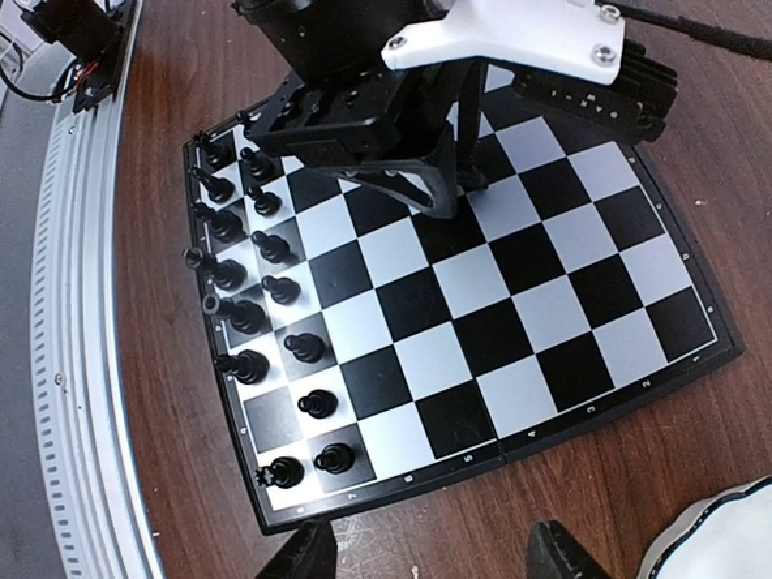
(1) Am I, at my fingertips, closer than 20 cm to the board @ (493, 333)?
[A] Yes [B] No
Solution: [A] Yes
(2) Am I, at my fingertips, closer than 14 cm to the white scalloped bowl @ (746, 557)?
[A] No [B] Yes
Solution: [A] No
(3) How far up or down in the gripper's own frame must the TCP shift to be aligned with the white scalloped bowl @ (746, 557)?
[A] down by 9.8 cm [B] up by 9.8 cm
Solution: [A] down by 9.8 cm
